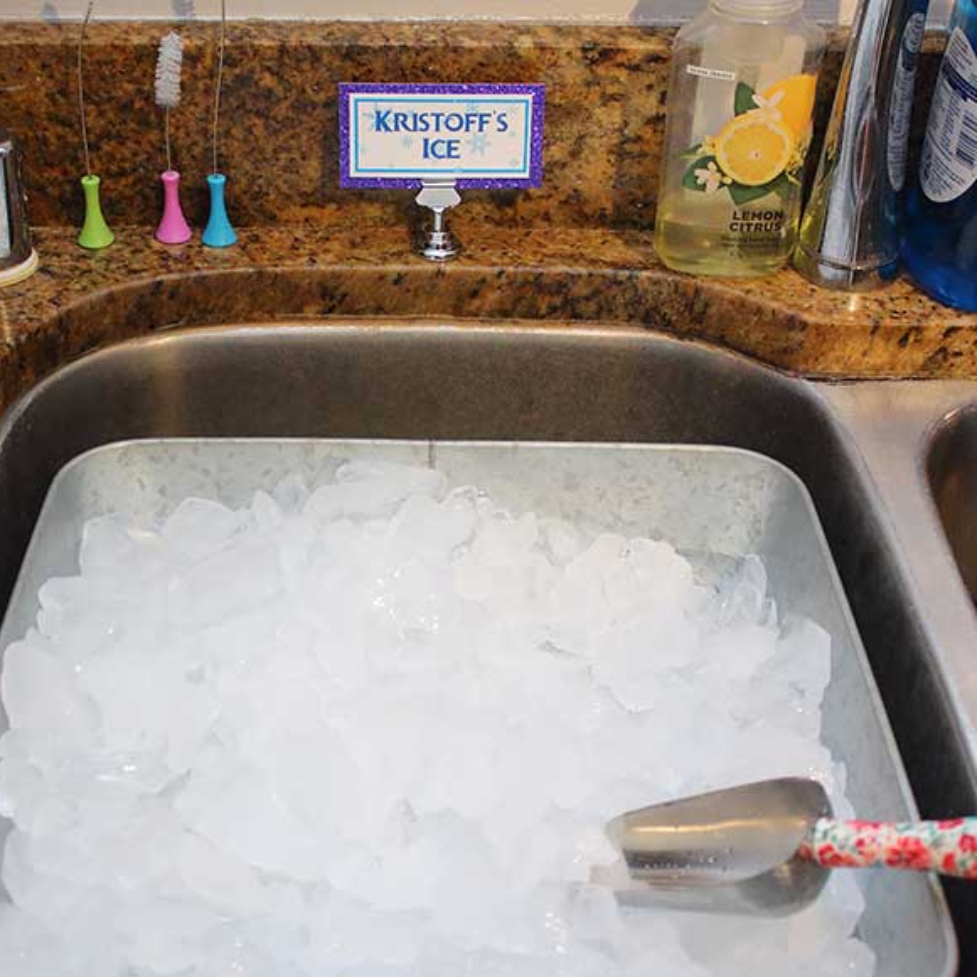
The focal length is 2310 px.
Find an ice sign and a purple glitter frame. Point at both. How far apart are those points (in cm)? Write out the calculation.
Ice sign: at (442, 135), depth ≈ 117.0 cm
Purple glitter frame: at (443, 90), depth ≈ 116.0 cm
Gap in the image plane ≈ 2.1 cm
Depth gap = 117.0 - 116.0 = 1.0 cm
Straight-line distance = √(gap in the image plane² + depth gap²) = √(2.1² + 1.0²) = 2.3 cm
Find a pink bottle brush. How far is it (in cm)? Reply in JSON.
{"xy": [170, 101], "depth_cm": 116.4}
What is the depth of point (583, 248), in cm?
121.1
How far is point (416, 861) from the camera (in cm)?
96.7
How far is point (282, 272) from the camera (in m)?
1.189
